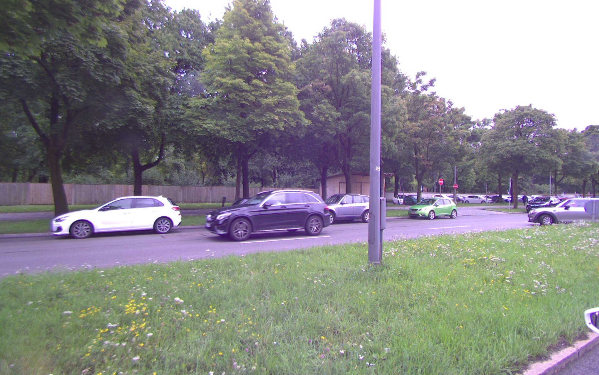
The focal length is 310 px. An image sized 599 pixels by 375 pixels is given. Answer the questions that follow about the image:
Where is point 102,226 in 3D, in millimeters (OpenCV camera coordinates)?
(-7264, 1283, 11173)

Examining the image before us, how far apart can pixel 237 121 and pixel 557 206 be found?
16.3 meters

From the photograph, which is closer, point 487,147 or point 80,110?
point 80,110

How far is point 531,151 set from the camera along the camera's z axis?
3100 cm

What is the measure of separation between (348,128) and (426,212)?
782 centimetres

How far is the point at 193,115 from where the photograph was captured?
15763mm

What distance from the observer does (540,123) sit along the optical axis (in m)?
31.4

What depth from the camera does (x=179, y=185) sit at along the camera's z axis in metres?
32.8

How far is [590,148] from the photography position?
4093 centimetres

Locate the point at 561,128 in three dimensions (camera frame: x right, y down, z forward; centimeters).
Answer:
(3171, -721, 3745)

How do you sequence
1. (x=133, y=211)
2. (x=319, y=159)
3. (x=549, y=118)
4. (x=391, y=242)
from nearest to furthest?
(x=391, y=242)
(x=133, y=211)
(x=319, y=159)
(x=549, y=118)

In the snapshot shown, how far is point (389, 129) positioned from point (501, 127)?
70.9 feet

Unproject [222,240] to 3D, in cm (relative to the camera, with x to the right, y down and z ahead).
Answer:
(-244, 149, 940)

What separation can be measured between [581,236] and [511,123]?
33579mm

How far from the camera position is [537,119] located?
31569mm

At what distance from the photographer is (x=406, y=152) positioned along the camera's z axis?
26513mm

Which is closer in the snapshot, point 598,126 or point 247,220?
point 247,220

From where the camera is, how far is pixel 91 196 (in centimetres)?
2850

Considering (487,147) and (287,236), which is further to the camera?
(487,147)

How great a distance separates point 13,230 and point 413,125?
77.3ft

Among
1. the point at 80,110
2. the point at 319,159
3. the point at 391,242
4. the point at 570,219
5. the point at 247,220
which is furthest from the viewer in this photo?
the point at 319,159

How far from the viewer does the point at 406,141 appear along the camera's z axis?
2750 centimetres

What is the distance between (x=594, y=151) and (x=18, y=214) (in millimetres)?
58803
